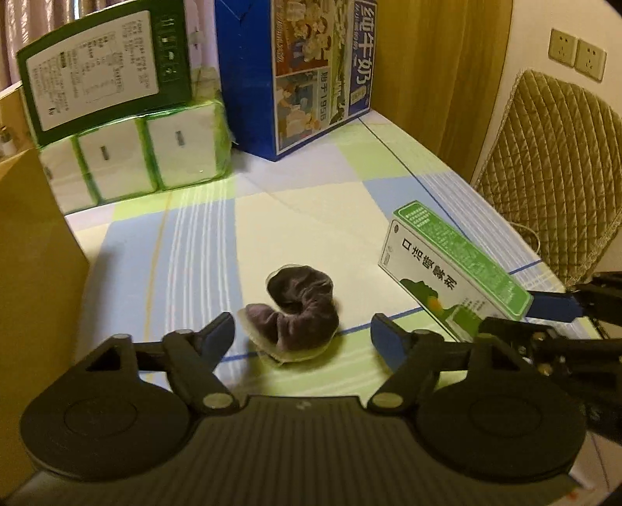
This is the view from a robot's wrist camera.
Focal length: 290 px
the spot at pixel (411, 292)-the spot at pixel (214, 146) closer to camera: the spot at pixel (411, 292)
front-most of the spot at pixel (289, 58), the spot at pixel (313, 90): the spot at pixel (289, 58)
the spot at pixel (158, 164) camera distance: 0.29 m
